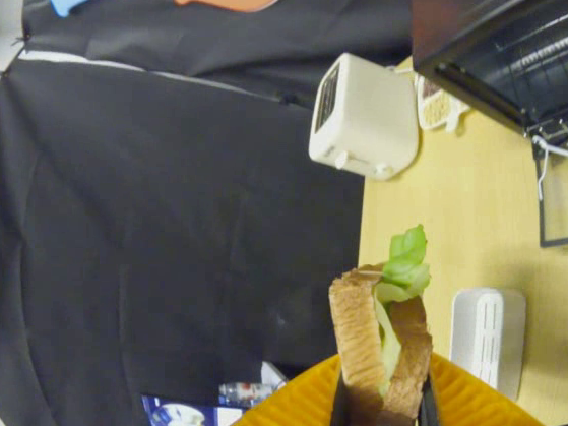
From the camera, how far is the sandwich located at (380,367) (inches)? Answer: 3.9 inches.
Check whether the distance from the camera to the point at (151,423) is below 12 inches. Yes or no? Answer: No.
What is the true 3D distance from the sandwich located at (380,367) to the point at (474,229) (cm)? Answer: 33.3 centimetres.
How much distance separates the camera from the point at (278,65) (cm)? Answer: 83.5 centimetres.
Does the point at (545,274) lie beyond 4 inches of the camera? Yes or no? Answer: Yes.
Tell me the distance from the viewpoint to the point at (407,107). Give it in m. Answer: 0.497 metres.
